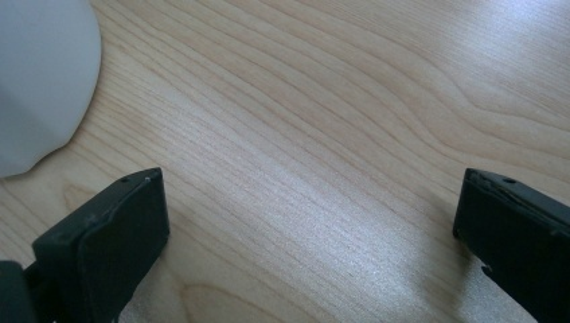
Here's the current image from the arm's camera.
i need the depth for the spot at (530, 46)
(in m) 0.135 meters.
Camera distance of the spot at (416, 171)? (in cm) Maybe 10.8 centimeters.
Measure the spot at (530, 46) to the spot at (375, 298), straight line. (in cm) roughly 13.7 centimeters
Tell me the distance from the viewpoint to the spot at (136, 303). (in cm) It's about 8.9 centimeters away.
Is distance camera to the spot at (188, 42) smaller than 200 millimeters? Yes.
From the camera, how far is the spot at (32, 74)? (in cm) Maybe 9.4 centimeters.
